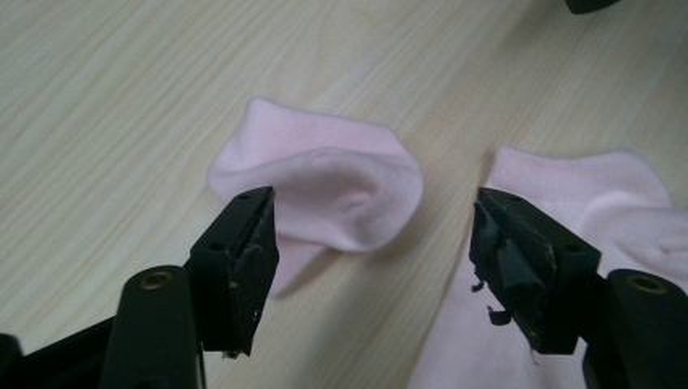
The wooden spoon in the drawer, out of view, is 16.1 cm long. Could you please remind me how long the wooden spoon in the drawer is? The wooden spoon in the drawer is 16.1 cm long.
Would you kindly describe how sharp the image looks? The image is somewhat soft and slightly blurry.
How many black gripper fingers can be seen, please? Two gripper fingers.
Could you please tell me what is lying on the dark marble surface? The surface is actually pale with a wood grain, and soft pink socks are lying on it.
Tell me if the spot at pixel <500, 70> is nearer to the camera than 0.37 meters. yes
